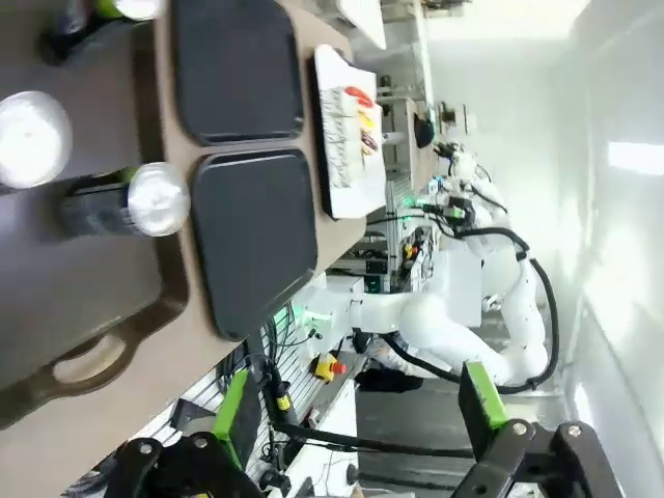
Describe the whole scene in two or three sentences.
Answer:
A gripper with black and green fingers is held over a table with a brown tray, two dark rectangular trays and some containers with silvery tops. A white sheet with writing and colourful pictures lies near the edge of the table. Behind it, a white robot arm with a black cable stands in a bright room with more equipment.
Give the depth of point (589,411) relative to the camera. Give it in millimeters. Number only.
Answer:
3041
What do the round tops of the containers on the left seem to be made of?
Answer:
They look like shiny, silver-coloured metal.
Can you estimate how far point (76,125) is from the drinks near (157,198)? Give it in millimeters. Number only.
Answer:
141
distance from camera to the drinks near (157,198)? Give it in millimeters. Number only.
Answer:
234
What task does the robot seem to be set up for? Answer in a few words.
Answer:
Handling items on trays
